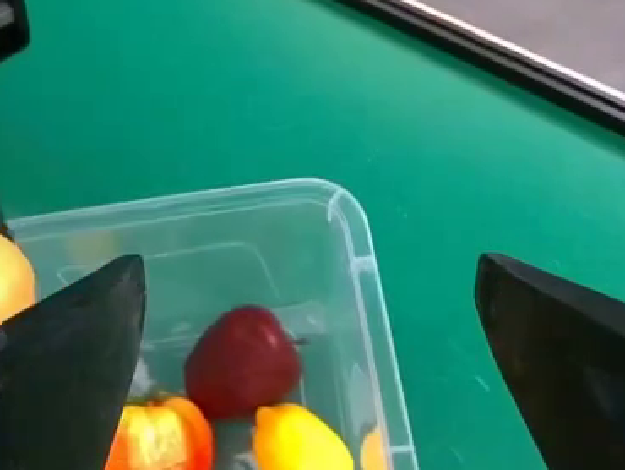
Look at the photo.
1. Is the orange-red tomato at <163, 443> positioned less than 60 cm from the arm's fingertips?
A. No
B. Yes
B
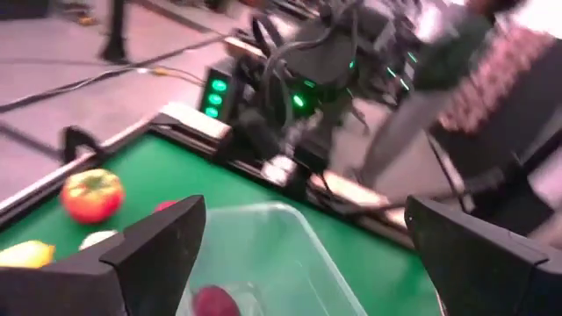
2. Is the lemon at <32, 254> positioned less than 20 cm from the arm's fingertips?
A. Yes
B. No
B
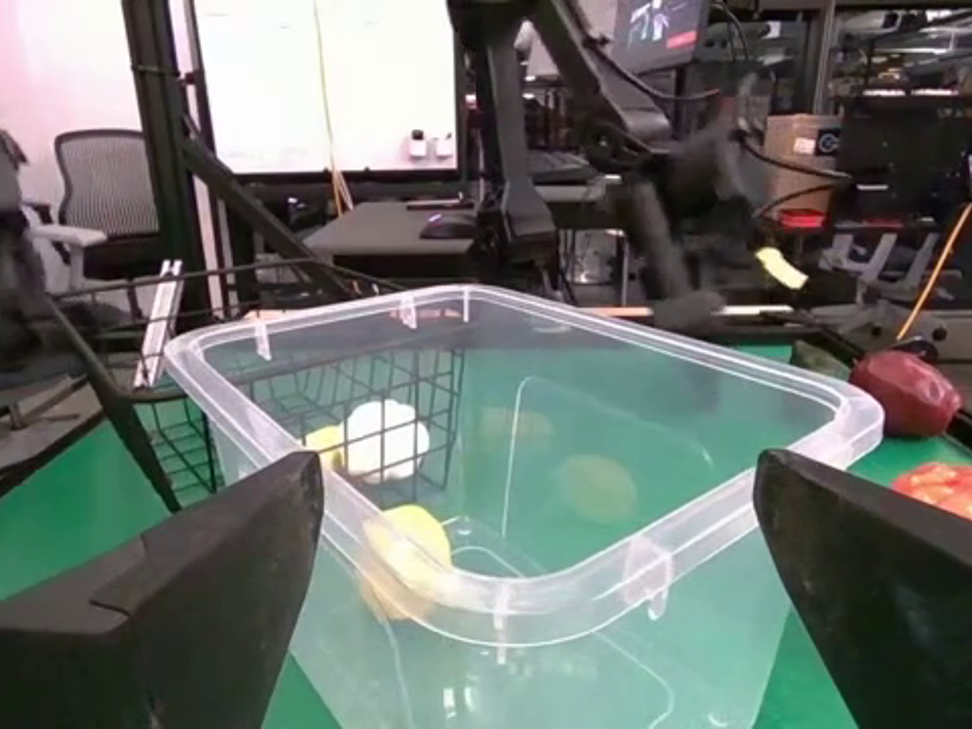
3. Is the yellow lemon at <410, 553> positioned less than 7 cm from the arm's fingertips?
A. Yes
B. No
A
